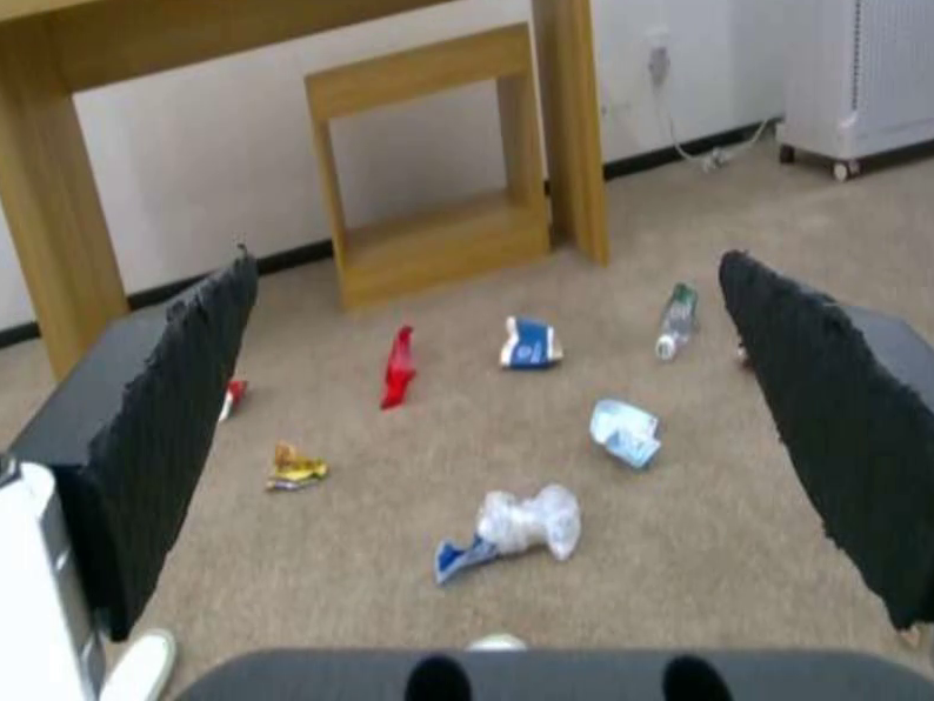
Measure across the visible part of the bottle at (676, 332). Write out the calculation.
Real span ≈ 14.4 cm
Opposite edges: (670, 360), (687, 284)
Apparent span = √((687 − 670)² + (360 − 284)²) = 78 px
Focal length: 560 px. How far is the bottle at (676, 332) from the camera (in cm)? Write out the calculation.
Depth = focal length × real span ÷ apparent span = 560 × 14.4 ÷ 78 = 103.4 cm
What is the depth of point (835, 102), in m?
1.56
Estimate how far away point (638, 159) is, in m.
2.04
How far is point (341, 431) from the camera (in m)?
1.05
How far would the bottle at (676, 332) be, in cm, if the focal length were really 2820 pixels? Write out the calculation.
Depth = focal length × real span ÷ apparent span = 2820 × 14.4 ÷ 78 = 520.6 cm
